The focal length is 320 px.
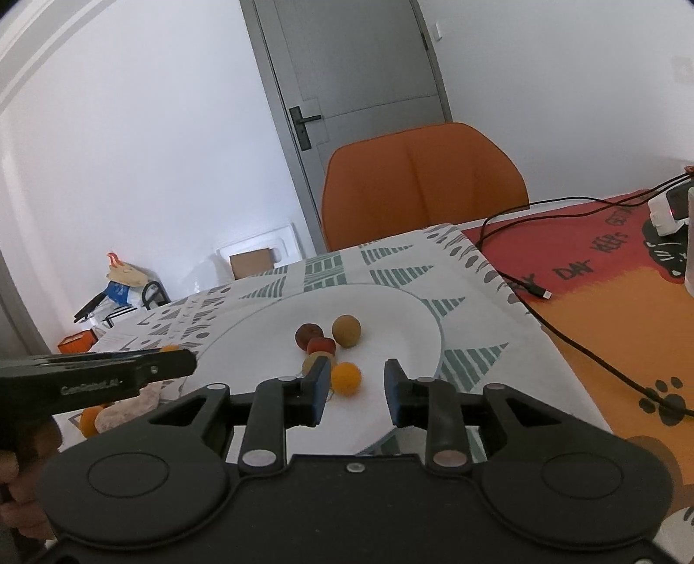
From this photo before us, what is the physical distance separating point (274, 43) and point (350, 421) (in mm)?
1730

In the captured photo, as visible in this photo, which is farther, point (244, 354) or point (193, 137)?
point (193, 137)

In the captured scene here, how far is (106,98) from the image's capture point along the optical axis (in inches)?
50.86

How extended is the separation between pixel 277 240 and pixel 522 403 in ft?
5.56

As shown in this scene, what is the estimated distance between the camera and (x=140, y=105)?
1350mm

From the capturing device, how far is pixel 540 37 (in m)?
0.58

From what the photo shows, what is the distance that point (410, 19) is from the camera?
1.25 m

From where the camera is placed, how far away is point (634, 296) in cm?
21.9

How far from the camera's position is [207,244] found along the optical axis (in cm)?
170.6

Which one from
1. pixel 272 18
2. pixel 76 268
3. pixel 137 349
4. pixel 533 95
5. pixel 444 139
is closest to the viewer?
pixel 137 349

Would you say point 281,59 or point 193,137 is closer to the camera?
point 281,59

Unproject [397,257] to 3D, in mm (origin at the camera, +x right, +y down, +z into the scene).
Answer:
(65, -32, 419)

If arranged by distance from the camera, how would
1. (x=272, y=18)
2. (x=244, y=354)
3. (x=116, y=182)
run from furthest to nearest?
(x=116, y=182)
(x=272, y=18)
(x=244, y=354)

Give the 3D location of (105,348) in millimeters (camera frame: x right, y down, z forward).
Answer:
(-432, 115, 455)

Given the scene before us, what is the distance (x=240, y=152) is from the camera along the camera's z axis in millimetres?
1521

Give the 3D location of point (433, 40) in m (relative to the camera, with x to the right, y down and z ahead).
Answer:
(0.424, -1.218, 1.265)

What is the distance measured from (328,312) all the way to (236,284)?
268mm

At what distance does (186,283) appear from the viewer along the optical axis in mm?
1631

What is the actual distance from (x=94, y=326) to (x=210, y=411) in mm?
2340

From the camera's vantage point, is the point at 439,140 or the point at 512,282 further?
the point at 439,140

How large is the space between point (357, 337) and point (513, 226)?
0.31 meters

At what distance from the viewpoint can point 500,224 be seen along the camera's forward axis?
44.8cm

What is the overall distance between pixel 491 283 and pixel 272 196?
1.51m
